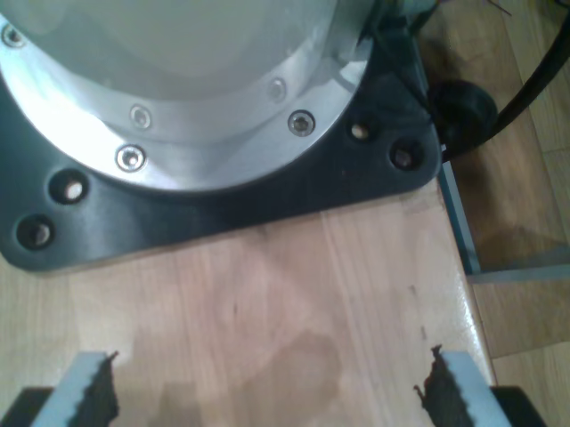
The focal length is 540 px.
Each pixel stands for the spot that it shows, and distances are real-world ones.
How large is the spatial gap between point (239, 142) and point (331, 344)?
2.94 inches

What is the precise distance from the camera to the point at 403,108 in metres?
0.176

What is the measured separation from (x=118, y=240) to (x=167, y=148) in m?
0.048

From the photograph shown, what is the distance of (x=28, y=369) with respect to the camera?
6.66 inches

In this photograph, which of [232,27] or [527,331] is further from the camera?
[527,331]

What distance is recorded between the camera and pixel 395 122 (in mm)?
176

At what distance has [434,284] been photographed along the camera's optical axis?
0.586 feet

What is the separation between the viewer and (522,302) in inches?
32.36

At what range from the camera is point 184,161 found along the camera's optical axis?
5.79 inches

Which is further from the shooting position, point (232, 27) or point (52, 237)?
point (52, 237)

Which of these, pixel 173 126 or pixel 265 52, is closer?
pixel 265 52

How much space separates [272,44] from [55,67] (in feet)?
0.128

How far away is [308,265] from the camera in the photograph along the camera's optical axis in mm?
178

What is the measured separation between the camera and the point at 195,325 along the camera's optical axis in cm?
17.4

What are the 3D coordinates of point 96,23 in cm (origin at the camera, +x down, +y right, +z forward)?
(-2.7, -2.7, 7.8)

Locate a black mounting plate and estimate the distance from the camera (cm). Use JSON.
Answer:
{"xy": [232, 200], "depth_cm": 16.2}

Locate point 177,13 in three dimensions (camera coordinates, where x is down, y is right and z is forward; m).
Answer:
(-0.029, -0.015, 0.077)

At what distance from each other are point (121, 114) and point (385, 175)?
3.54 inches

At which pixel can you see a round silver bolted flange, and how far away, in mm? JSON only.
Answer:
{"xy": [206, 134], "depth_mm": 128}
